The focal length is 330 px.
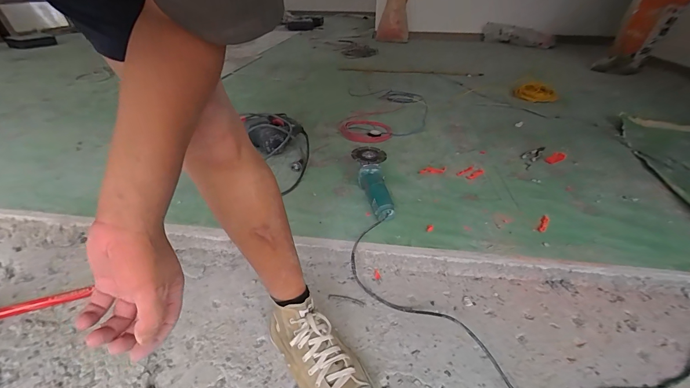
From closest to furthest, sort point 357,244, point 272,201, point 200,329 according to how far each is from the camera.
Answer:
point 272,201 → point 200,329 → point 357,244

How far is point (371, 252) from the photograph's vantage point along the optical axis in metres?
0.811

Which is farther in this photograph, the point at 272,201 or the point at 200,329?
the point at 200,329

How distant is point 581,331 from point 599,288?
13.6 cm

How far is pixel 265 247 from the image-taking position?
50.8 cm

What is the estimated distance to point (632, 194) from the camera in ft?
2.924

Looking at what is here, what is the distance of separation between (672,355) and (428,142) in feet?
3.002

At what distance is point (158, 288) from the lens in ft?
1.015

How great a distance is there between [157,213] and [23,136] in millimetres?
1618

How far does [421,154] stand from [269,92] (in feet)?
3.927

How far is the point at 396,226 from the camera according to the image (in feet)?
2.851

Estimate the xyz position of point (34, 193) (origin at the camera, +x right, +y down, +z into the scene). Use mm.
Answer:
(-914, -1, 966)

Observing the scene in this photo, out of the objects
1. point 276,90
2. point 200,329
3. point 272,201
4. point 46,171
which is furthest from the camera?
point 276,90

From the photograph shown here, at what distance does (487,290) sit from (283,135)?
82.1cm

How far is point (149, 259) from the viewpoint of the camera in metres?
0.301

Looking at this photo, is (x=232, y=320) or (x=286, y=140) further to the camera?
(x=286, y=140)

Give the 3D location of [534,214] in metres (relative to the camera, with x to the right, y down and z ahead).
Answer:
(0.509, 0.055, 0.882)

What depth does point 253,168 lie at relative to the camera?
466 mm

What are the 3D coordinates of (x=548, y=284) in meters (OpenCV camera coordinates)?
(0.466, 0.207, 0.753)

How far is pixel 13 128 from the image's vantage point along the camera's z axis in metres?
1.431

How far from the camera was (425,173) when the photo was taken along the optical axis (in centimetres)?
108.9

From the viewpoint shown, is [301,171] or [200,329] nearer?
[200,329]

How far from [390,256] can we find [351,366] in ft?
1.037
